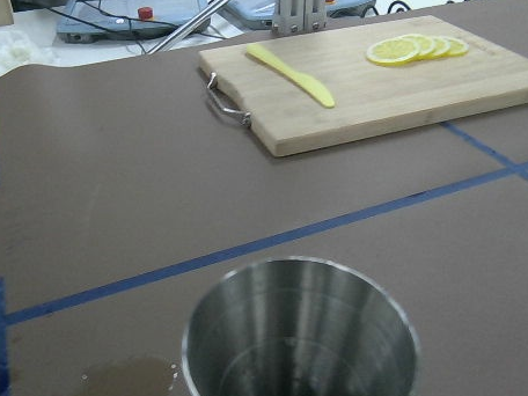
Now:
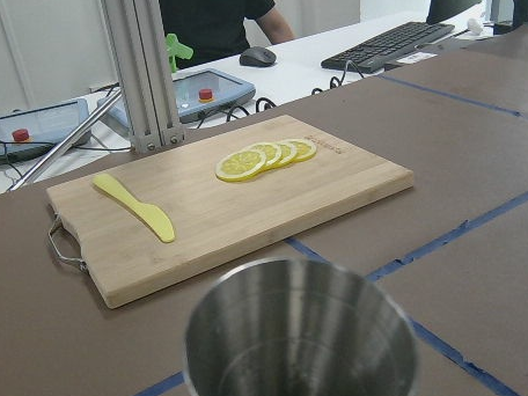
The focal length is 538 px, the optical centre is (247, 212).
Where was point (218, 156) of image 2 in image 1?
[365, 43]
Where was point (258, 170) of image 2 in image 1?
[411, 59]
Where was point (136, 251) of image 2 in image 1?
[298, 111]
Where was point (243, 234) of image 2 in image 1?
[403, 110]
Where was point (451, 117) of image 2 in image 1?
out of view
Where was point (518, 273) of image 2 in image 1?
out of view
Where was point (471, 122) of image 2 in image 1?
out of view
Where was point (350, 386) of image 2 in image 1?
on the gripper
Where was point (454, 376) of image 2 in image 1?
out of view
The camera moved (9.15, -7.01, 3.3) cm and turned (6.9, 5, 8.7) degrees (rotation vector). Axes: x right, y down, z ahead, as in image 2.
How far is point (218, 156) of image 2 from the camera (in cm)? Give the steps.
In image 1: (365, 43)
Lens distortion: small
Corrected for the turn = (365, 43) rotated by (-6.9, -5, -8.7) degrees = (293, 102)
Parallax in x = 293 − 218 = 75 px
Pixels from centre = 293 − 247 = 46 px
Depth = (focal length × move right − pixels from centre × move ahead) ÷ parallax = (538 × 9.15 − 46 × 3.3) ÷ 75 = (4922.7 − 151.8) ÷ 75 = 4770.9 ÷ 75 = 63.6 cm
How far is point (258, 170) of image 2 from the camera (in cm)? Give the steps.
In image 1: (411, 59)
Lens distortion: small
Corrected for the turn = (411, 59) rotated by (-6.9, -5, -8.7) degrees = (338, 111)
Parallax in x = 338 − 258 = 80 px
Pixels from centre = 338 − 247 = 91 px
Depth = (focal length × move right − pixels from centre × move ahead) ÷ parallax = (538 × 9.15 − 91 × 3.3) ÷ 80 = (4922.7 − 300.3) ÷ 80 = 4622.4 ÷ 80 = 57.8 cm
